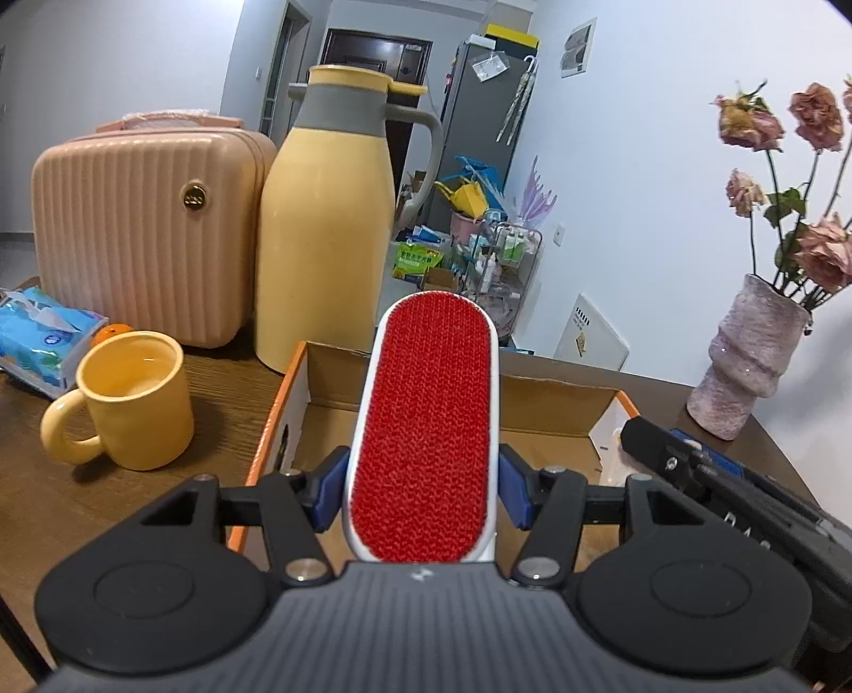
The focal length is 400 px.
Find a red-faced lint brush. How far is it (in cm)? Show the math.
Location: (426, 426)
Edges: (356, 424), (499, 430)
Span in pixels = sqrt((499 - 356)**2 + (430 - 424)**2) = 143 px
Actual span ~ 5.1 cm
Depth = focal length * actual span / span in pixels = 400 * 5.1 / 143 = 14.3 cm
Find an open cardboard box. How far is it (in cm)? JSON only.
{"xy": [554, 426], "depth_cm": 41.1}
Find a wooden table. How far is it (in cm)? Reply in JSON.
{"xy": [106, 506], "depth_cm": 21.7}
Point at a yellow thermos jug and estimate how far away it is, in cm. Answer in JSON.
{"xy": [327, 223], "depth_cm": 33.9}
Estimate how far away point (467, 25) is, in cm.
327.0
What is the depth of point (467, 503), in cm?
12.2
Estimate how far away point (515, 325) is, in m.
2.147
